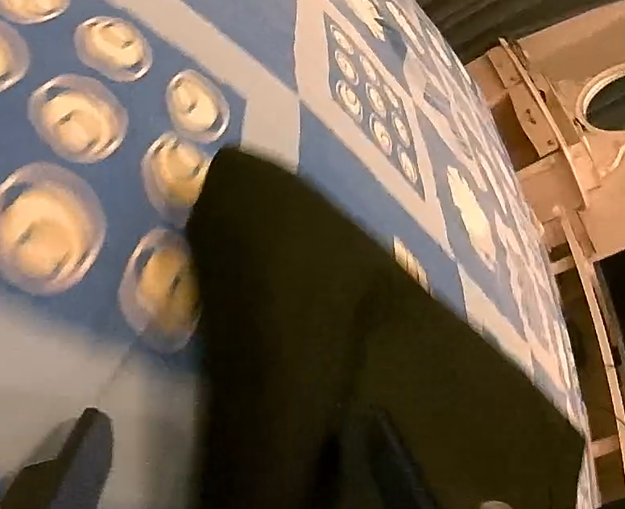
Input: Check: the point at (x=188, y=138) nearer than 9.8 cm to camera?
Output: No.
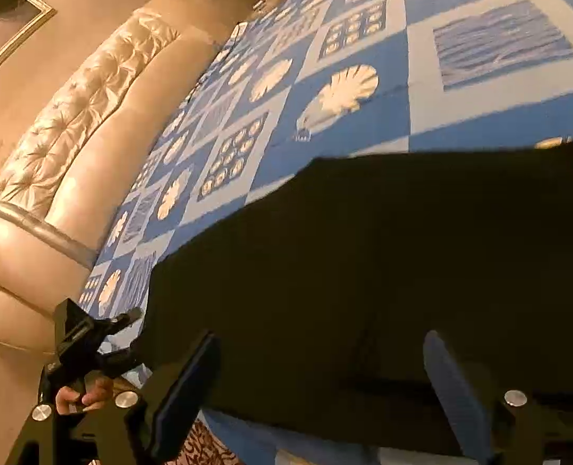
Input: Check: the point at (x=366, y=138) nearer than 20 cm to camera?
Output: No.
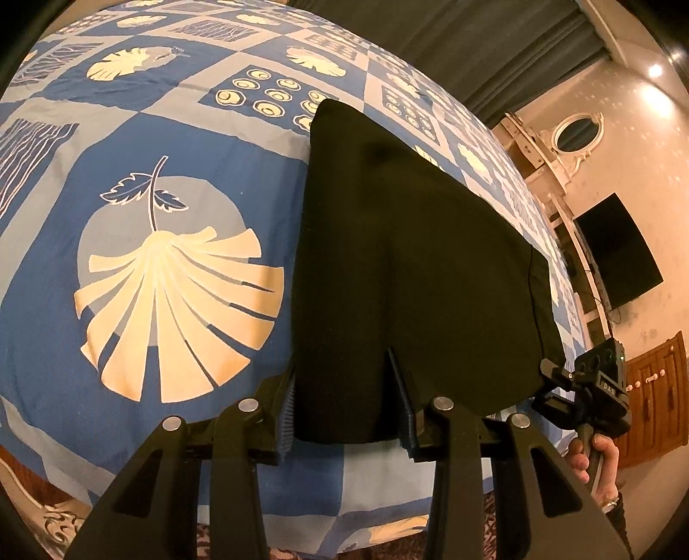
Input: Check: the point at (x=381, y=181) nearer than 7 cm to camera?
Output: No.
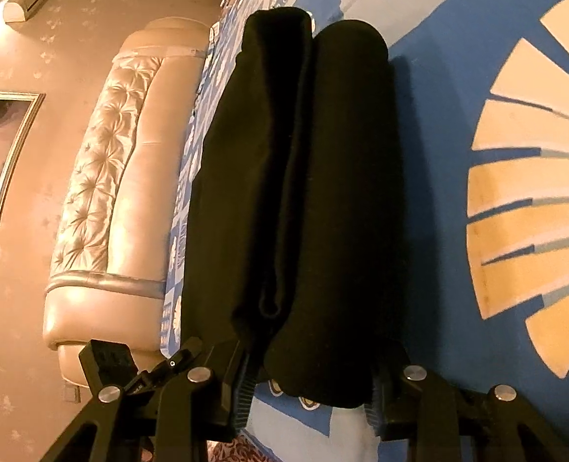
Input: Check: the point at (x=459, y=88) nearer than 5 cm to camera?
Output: No.
